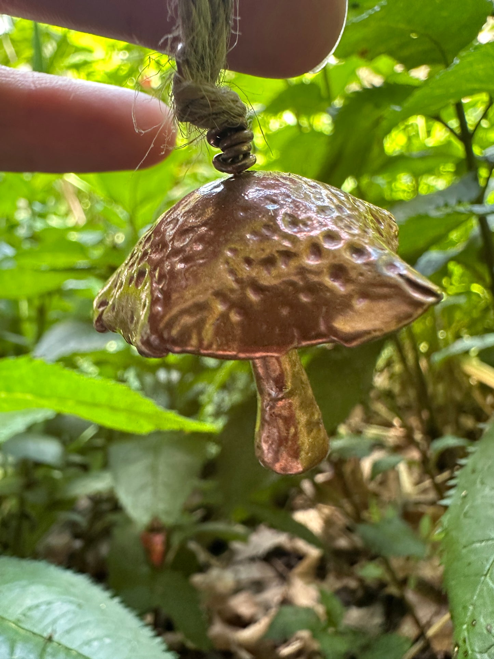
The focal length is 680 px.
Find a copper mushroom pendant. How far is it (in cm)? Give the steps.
Location: (265, 292)
Endpoints: (107, 285), (439, 298)
Span in the image = √((439 - 107)² + (298 - 285)²) = 332 px
Actual span ≈ 4.0 cm
Distance = focal length × actual span / span in the image = 680 × 4.0 / 332 = 8.2 cm
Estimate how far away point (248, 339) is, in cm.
8.0
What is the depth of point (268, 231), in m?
0.083
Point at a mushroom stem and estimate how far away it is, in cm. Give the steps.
Location: (287, 416)
Endpoints: (277, 356), (297, 472)
Span in the image = √((297 - 277)² + (472 - 356)²) = 118 px
Actual span ≈ 1.6 cm
Distance = focal length × actual span / span in the image = 680 × 1.6 / 118 = 9.2 cm
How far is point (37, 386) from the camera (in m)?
0.118
